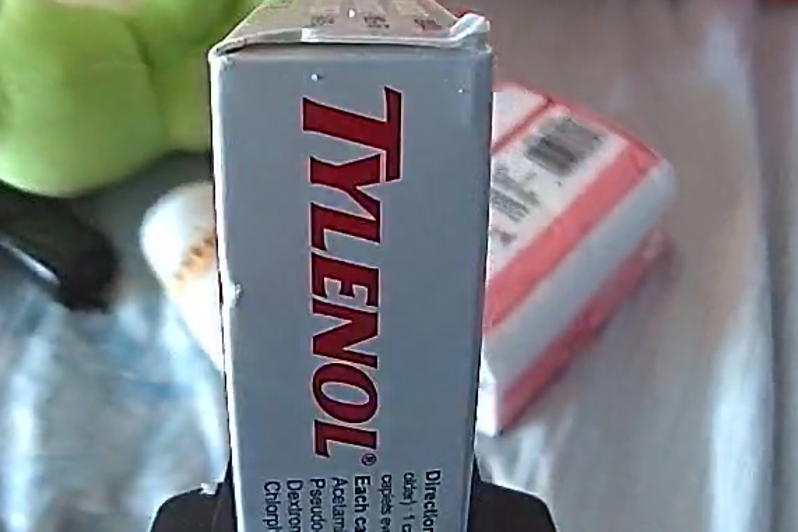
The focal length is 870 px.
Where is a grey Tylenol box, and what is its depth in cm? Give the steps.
Location: (355, 362)
Opposite edges: (231, 444), (472, 436)
Apparent size = √((472 - 231)² + (444 - 436)²) = 241 px
Physical size ≈ 1.9 cm
Depth = focal length · physical size / apparent size = 870 · 1.9 / 241 = 6.9 cm
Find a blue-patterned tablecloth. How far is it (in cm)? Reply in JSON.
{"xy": [760, 362], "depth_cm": 27.6}
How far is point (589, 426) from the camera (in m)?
0.28
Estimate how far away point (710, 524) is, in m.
0.25
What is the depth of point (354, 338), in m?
0.06
